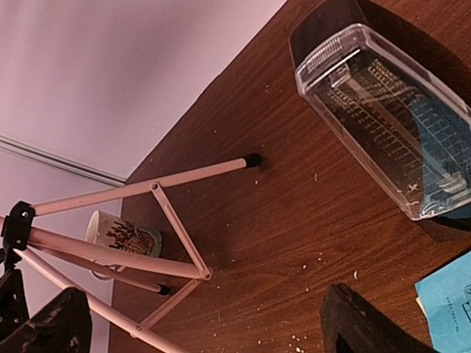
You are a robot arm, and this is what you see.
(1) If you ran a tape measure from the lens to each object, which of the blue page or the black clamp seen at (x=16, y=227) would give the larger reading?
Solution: the black clamp
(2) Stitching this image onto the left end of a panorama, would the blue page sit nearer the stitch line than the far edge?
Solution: yes
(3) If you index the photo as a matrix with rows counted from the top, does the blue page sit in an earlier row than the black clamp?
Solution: no
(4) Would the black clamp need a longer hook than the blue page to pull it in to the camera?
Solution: yes
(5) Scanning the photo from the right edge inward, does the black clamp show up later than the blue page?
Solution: yes
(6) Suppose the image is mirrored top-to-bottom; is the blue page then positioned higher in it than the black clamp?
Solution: yes
